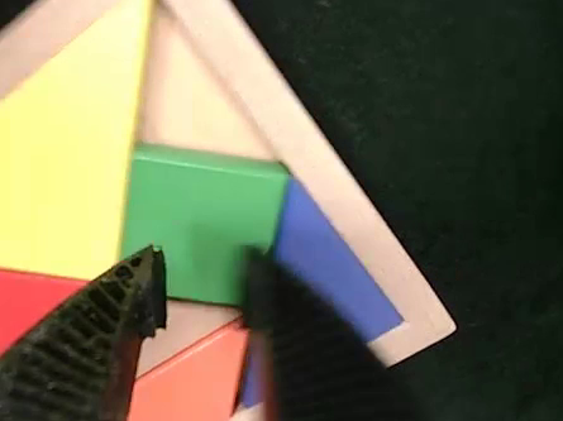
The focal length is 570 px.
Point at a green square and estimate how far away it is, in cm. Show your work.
Pixel: (200, 205)
Edges: (125, 215), (273, 237)
Size in the image = √((273 − 125)² + (237 − 215)²) = 150 px
True size ≈ 3.4 cm
Distance = focal length × true size ÷ size in the image = 570 × 3.4 ÷ 150 = 12.9 cm
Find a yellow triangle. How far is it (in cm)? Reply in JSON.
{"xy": [25, 192], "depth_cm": 12.7}
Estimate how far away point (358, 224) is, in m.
0.131
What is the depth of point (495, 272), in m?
0.142
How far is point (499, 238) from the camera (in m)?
0.138
